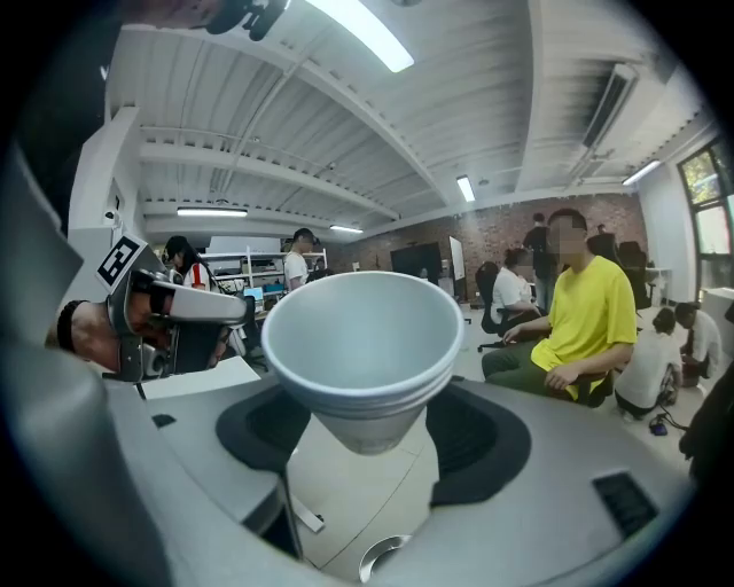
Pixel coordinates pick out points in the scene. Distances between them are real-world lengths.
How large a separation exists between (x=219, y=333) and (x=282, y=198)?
3801 millimetres

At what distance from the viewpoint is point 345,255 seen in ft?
20.675

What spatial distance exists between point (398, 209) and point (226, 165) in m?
3.881

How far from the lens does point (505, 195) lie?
10.060 ft

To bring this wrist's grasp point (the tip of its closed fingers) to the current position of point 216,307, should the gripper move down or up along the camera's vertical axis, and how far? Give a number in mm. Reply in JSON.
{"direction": "up", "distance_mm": 36}

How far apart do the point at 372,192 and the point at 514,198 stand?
327.7 centimetres

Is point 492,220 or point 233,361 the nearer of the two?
point 233,361

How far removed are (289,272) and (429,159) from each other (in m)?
2.717

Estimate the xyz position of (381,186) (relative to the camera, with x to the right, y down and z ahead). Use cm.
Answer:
(28.4, -207.2, 316.8)

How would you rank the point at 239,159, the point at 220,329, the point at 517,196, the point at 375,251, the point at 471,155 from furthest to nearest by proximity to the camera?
the point at 375,251 → the point at 517,196 → the point at 471,155 → the point at 239,159 → the point at 220,329

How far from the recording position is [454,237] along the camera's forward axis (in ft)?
13.053

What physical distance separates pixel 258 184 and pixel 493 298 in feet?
12.260

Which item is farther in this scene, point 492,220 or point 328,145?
point 492,220

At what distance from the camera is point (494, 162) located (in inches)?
86.51

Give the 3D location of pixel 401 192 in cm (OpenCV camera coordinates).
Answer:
(76.7, -214.5, 347.6)

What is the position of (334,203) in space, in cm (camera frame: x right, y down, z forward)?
(-75.4, -196.4, 368.1)

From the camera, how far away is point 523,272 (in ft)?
4.382

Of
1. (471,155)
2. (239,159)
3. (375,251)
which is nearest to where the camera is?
(239,159)

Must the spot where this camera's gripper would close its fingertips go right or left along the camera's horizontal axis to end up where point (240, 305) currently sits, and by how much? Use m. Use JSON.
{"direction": "left", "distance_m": 0.118}

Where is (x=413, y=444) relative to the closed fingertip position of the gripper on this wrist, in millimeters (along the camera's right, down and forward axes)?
(299, 930, 745)

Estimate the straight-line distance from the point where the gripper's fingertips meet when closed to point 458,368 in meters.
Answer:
1.976

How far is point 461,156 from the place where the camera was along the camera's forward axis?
2.173m

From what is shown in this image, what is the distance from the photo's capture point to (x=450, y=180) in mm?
2964

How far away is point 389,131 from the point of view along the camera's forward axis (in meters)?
1.563

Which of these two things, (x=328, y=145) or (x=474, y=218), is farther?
(x=474, y=218)

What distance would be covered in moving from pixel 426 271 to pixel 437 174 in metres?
1.920

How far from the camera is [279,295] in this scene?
3422 mm
